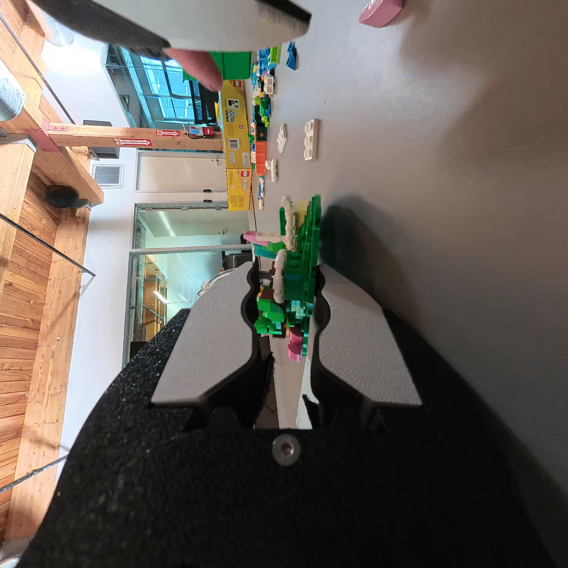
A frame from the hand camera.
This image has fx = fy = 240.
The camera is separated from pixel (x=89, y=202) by 4.04 metres.
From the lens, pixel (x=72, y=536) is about 0.04 metres away.
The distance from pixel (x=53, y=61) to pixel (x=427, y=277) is 5.77 metres.
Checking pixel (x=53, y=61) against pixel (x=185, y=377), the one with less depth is pixel (x=185, y=377).
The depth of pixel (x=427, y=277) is 0.08 metres.
